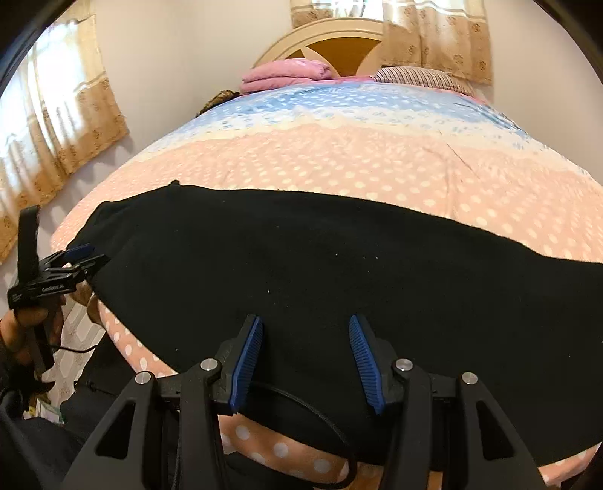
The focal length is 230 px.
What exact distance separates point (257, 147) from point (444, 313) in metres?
0.374

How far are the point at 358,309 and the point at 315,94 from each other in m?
0.932

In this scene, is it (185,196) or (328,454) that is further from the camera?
(185,196)

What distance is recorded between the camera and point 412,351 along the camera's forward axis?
0.105m

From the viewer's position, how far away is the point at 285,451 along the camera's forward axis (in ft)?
0.302

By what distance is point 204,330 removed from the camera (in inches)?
5.46

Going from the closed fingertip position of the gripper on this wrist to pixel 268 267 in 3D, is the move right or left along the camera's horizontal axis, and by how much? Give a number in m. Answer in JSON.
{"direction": "left", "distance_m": 0.024}

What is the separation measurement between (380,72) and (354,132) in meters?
1.228

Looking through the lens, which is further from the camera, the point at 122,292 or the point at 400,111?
the point at 400,111

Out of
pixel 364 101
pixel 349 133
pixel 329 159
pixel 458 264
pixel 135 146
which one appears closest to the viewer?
pixel 458 264

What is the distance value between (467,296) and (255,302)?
131 millimetres

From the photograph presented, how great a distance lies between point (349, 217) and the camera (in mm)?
165

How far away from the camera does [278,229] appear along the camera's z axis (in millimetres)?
163

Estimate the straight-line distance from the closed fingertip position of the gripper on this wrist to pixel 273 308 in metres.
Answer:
0.021

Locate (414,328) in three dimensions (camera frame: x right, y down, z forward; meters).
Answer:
(0.060, 0.038, 0.112)

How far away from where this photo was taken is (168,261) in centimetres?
17.9

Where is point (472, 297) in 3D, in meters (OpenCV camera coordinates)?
(0.101, 0.023, 0.111)

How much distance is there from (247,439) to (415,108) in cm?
72.6

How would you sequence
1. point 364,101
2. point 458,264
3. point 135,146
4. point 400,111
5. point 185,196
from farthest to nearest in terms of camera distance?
point 135,146
point 364,101
point 400,111
point 185,196
point 458,264

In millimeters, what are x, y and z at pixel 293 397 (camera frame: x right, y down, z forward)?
(-5, 70, 102)

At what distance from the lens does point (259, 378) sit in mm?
113

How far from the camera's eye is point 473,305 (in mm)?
108

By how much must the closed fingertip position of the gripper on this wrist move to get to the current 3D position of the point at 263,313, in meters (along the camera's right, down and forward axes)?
(-0.025, -0.005, 0.004)

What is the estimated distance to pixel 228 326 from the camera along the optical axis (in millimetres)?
135

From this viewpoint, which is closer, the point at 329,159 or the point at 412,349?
the point at 412,349

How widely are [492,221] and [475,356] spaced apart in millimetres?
113

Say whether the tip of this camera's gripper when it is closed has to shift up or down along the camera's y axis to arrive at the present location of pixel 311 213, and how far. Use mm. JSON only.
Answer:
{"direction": "up", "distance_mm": 71}
